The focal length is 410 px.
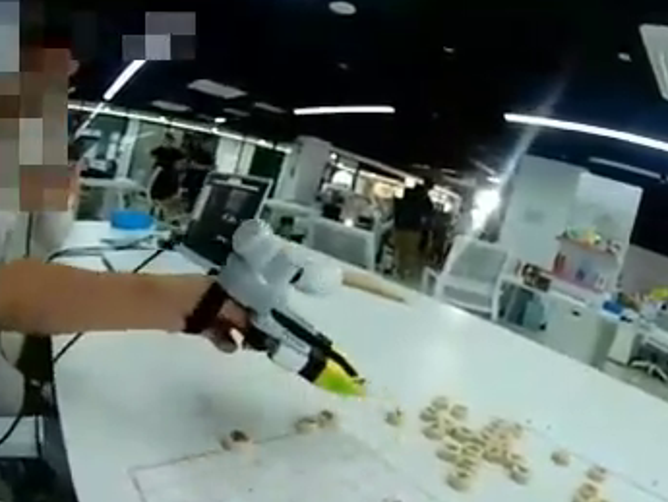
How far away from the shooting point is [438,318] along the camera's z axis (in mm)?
1125

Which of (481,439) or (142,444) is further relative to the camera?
(481,439)

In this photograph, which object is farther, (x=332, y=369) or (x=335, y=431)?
(x=335, y=431)

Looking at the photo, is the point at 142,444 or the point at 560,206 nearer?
the point at 142,444

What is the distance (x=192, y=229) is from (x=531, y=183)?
15.064 feet

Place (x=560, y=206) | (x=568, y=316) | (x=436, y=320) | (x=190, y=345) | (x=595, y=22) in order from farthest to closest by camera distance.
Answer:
(x=560, y=206) > (x=568, y=316) > (x=595, y=22) > (x=436, y=320) > (x=190, y=345)

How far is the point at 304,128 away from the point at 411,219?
2154mm

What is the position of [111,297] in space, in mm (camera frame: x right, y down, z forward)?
(-238, 36, 386)

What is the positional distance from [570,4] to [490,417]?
2.501 metres

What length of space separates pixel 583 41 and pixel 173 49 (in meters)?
4.442

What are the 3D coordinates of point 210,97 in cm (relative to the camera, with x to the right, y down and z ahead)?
(-198.1, -240.3, 585.3)

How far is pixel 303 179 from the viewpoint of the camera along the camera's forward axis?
5727 mm

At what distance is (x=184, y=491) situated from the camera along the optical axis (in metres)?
0.291

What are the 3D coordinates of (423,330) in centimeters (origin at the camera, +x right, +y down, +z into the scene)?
(21.5, 19.2, 96.0)

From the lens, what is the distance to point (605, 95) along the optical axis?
2774 mm

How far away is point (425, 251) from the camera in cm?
476.1

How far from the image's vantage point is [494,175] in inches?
189.86

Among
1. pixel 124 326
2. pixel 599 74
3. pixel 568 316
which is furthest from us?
pixel 568 316

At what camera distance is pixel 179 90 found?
5.670 meters

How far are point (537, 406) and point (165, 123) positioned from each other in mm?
6285

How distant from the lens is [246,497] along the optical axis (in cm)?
30.2

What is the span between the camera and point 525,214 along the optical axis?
465.6cm

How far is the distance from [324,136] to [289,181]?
78.9 cm
